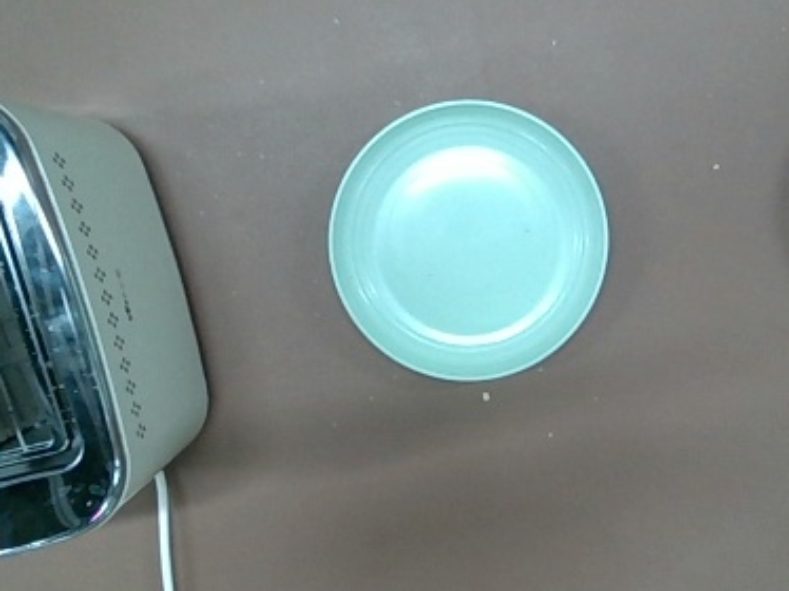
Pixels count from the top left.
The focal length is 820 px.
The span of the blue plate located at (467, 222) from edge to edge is 19.7 cm.
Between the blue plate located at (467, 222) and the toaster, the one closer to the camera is the toaster.
